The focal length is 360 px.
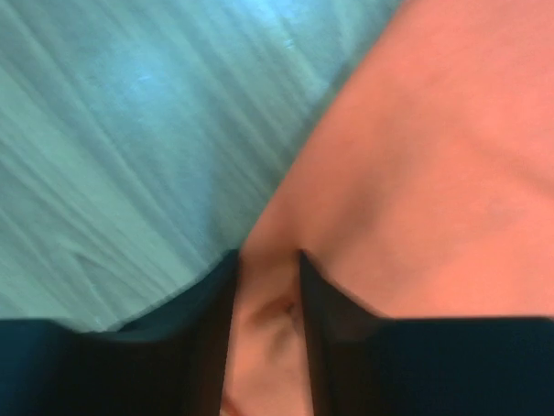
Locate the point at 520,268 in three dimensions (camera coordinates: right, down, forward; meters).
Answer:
(0.097, 0.024, 0.142)

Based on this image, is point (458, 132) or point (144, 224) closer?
point (458, 132)

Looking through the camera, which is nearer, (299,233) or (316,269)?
(316,269)

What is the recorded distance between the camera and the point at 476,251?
140 mm

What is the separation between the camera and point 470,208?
0.433ft

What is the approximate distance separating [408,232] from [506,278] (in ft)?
0.156

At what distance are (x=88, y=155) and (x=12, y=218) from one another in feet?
0.150

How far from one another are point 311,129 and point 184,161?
0.161 ft

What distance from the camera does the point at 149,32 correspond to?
12.0cm

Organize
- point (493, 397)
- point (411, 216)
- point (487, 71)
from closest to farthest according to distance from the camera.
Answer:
point (493, 397) < point (487, 71) < point (411, 216)

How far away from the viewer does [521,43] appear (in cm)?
10.8

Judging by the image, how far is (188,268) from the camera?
15.6cm

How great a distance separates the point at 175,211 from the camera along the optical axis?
145mm

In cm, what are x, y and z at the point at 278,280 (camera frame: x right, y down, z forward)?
(0.1, 3.0, 14.7)

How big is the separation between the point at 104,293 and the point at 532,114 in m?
0.180

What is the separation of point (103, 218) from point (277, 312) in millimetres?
81

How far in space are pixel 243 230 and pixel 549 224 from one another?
0.385 ft

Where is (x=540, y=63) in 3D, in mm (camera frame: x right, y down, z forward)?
(81, -44, 110)

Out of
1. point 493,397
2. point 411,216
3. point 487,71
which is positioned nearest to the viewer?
point 493,397

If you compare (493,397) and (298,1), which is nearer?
(493,397)

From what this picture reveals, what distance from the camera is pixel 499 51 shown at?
0.109 metres

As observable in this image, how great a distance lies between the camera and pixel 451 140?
12.1cm

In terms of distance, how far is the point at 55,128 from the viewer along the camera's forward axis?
13.3 centimetres
